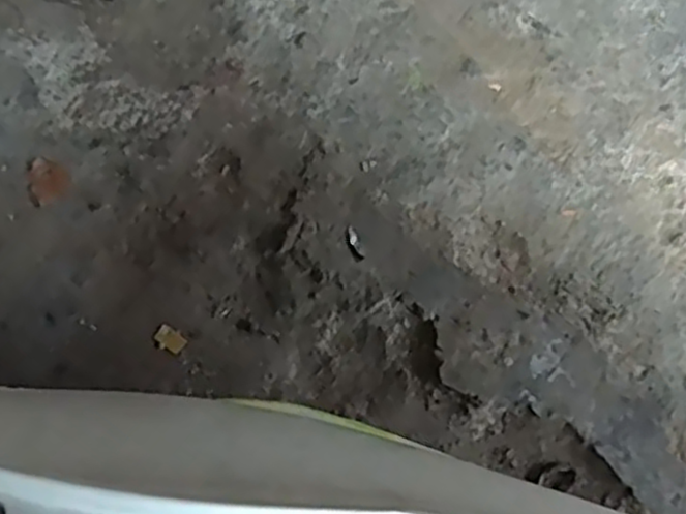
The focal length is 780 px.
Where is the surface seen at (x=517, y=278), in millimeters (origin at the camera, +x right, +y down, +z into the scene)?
(157, 21, 707)

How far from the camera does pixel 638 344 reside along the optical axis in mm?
680

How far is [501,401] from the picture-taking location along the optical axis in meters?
0.650

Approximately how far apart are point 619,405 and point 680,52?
1.248ft

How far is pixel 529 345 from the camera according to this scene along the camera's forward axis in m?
0.665

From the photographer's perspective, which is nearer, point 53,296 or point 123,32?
point 53,296

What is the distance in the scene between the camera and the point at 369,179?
2.369 feet

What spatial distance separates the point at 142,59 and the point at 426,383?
1.381 feet

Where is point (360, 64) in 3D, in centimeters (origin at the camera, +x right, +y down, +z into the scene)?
(1.7, -18.9, 78.0)

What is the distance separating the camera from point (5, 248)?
69.0 cm

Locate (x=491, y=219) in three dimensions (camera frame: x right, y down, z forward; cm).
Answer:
(13.8, -3.4, 72.7)

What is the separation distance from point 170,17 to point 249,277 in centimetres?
29.7

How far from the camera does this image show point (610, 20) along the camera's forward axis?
2.690 ft

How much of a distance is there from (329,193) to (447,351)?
17.9cm

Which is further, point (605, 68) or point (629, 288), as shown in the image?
point (605, 68)

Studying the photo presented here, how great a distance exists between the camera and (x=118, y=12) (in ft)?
2.618

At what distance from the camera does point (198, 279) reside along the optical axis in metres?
0.695

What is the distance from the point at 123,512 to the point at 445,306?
54.6 cm

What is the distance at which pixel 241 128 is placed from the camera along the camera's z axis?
74.2 cm

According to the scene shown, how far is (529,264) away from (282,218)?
0.228m

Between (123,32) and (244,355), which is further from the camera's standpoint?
(123,32)
